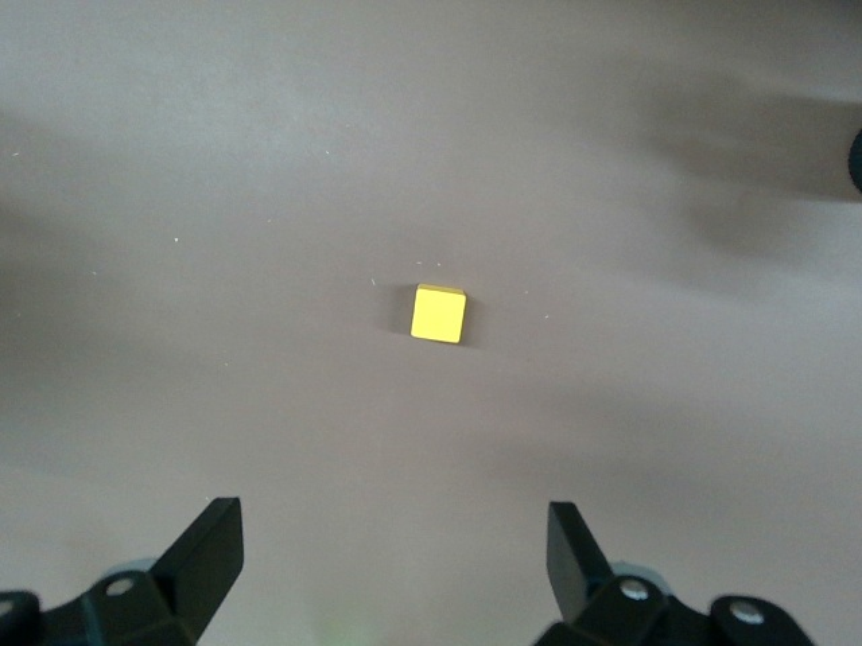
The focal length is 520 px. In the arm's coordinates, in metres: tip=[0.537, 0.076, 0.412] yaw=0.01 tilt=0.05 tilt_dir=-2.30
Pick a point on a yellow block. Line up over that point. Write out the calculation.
Yellow block: pixel (438, 312)
Where the gripper would land: (432, 328)
Error right in the image ≈ 0.005 m
Error up in the image ≈ 0.016 m
Image right, in the arm's axes = (cos(yaw), sin(yaw)) = (cos(0.01), sin(0.01)) = (1.000, 0.010)
Image up, in the arm's axes = (-sin(yaw), cos(yaw)) = (-0.010, 1.000)
Move = error right · image right + error up · image up = 0.005 · (1.000, 0.010) + 0.016 · (-0.010, 1.000) = (0.005, 0.016) m
New position = tip + move = (0.537, 0.076) + (0.005, 0.016) = (0.542, 0.092) m
Distance to move = √(0.005² + 0.016²) = 0.017 m
Already lined up (within 0.02 m)? 0.017 < 0.02, so yes
